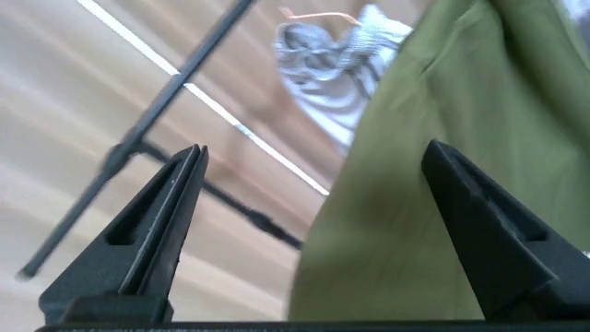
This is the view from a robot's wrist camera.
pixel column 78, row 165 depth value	61 centimeters
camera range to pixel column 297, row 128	78 centimeters
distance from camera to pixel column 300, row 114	78 centimeters
